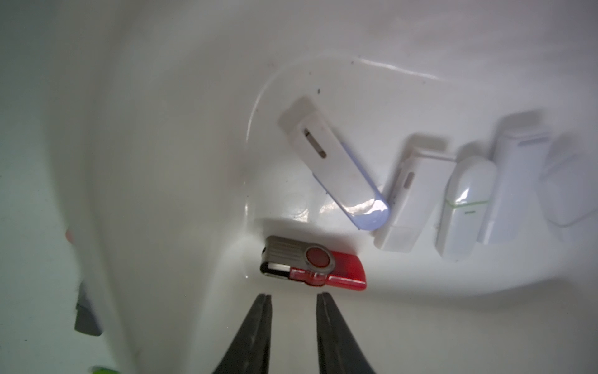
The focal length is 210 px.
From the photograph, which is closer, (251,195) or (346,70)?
(346,70)

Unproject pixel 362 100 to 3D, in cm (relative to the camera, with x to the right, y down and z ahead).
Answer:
(2.7, -3.2, 8.5)

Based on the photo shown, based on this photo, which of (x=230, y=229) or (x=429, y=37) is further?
(x=230, y=229)

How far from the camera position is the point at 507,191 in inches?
4.19

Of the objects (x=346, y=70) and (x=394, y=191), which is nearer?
(x=346, y=70)

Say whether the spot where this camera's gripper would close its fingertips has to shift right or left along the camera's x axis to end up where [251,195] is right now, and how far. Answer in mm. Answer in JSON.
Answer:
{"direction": "left", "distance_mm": 23}

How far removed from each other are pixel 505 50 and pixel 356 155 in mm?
63

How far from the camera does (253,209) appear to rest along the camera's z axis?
110 millimetres

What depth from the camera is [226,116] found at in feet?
0.287

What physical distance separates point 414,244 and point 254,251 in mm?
93

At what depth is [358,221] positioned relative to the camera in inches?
4.22

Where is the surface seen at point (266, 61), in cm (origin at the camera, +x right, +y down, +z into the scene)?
(-1.1, -4.3, 7.8)

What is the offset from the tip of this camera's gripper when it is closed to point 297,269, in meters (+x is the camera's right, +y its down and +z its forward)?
(0.001, -0.010, 0.011)

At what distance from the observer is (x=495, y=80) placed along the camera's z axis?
81 millimetres

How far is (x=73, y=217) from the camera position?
109 millimetres

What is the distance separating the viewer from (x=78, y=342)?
0.546 feet

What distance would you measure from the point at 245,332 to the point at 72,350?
0.692ft

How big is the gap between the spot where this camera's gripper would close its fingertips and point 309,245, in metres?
0.030

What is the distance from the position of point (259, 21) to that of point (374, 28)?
0.132ft

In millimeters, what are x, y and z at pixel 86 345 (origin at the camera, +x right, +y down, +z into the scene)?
(-170, 122, 168)

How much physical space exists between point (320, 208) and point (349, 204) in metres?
0.015

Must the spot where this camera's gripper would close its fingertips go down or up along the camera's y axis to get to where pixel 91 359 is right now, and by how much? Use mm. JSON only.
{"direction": "down", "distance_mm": 90}

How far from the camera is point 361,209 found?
0.105m

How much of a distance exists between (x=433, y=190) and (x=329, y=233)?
2.22 inches

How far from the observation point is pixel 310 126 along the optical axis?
88 millimetres
